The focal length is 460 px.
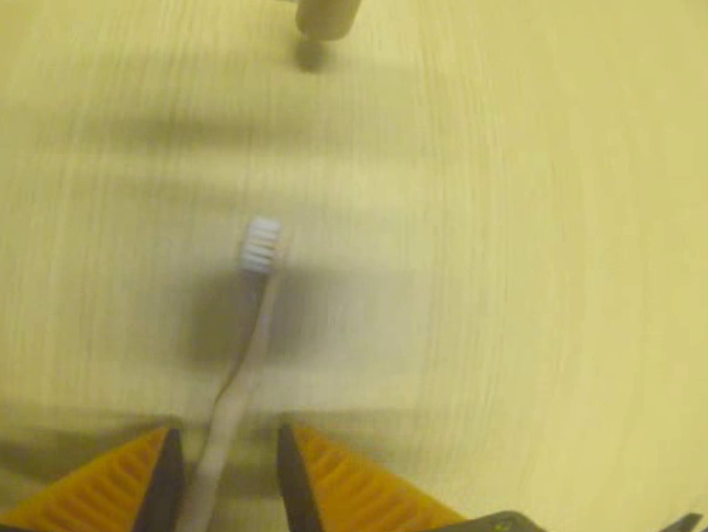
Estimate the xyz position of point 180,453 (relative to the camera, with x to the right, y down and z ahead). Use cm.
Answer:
(-5.2, 7.1, 13.0)

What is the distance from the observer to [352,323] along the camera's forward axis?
0.537 feet

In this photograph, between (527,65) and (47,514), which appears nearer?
(47,514)

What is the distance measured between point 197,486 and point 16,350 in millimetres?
88

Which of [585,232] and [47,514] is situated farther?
[585,232]

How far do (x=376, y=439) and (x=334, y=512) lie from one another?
0.07 m

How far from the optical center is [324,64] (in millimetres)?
173

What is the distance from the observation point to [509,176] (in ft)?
0.62

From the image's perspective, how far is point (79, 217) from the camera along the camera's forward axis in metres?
0.14

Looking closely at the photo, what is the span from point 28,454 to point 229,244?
4.84 inches

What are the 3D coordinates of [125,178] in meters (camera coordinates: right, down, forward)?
(-0.083, -0.036, 0.148)

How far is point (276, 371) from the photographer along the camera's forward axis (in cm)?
15.5

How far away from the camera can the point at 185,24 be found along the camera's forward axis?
16.0 cm

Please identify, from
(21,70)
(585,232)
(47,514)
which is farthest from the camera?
(585,232)

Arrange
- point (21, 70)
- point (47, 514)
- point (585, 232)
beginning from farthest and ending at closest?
point (585, 232) → point (21, 70) → point (47, 514)

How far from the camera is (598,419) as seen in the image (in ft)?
0.62

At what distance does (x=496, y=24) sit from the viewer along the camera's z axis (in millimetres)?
201

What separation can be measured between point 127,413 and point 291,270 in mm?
83

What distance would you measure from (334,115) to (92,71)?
0.10m

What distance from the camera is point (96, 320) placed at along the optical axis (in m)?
0.14

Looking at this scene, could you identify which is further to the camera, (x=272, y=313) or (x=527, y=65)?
(x=527, y=65)

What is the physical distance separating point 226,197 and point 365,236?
53mm

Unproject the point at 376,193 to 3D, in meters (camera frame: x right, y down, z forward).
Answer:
(0.009, -0.031, 0.171)
